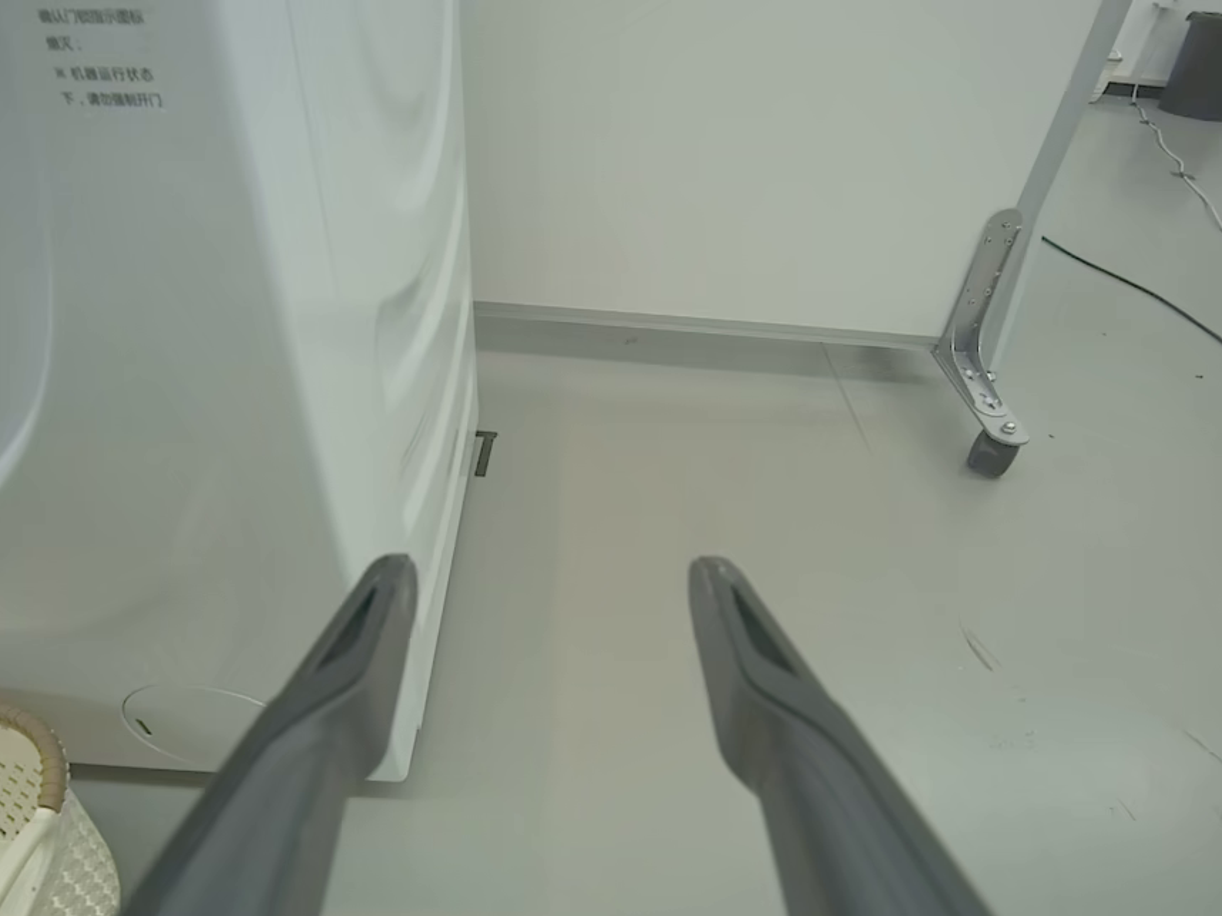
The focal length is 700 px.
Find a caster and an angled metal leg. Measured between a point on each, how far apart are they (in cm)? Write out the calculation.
Caster: pixel (989, 458), depth ≈ 73.9 cm
Angled metal leg: pixel (957, 351), depth ≈ 81.2 cm
Gap across the image ≈ 13.6 cm
Depth gap = 81.2 - 73.9 = 7.3 cm
Distance = √(gap across the image² + depth gap²) = √(13.6² + 7.3²) = 15.4 cm
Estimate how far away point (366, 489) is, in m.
0.330
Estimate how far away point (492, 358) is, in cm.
91.2
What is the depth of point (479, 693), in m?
0.550
